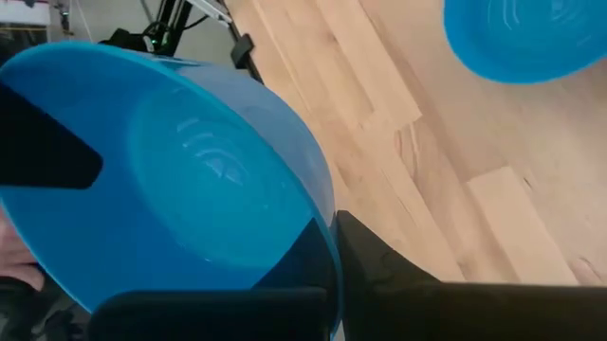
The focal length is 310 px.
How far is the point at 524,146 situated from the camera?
0.26m

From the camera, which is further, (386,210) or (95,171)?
(386,210)

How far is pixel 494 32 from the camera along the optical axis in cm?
25.3

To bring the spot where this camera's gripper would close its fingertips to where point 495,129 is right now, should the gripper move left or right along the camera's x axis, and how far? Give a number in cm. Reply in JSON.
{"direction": "right", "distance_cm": 16.6}

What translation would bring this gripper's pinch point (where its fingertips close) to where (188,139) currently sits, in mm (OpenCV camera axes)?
(-59, -33, 24)

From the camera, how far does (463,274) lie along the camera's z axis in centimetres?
33.1

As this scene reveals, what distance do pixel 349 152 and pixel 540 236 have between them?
8.48 inches

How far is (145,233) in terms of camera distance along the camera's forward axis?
144mm

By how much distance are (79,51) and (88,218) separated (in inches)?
3.09

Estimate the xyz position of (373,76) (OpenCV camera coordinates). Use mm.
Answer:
(83, -111, 350)

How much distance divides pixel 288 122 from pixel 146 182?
3.25 inches

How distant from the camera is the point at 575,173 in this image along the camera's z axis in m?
0.24

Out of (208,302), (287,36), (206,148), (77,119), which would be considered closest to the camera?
(208,302)

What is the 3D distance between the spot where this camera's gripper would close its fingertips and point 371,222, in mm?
309

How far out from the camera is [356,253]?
0.07 meters

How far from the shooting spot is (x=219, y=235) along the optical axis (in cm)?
14.9

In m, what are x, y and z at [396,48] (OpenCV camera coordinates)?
(0.101, -0.131, 0.322)

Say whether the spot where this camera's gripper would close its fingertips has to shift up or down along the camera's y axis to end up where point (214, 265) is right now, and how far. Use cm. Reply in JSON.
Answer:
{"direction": "down", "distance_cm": 2.7}

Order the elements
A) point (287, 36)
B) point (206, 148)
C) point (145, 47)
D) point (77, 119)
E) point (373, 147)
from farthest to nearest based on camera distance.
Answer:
1. point (145, 47)
2. point (287, 36)
3. point (373, 147)
4. point (206, 148)
5. point (77, 119)

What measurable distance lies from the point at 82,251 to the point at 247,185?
73mm

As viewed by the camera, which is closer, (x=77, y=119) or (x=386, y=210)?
(x=77, y=119)

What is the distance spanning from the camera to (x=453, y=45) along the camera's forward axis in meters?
0.24

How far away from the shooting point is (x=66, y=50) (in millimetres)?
78

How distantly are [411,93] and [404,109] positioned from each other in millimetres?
18

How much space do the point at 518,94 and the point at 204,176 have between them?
0.27 meters

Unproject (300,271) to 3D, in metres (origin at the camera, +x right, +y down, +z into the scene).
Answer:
(0.000, 0.020, 0.064)

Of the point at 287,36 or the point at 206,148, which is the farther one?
the point at 287,36
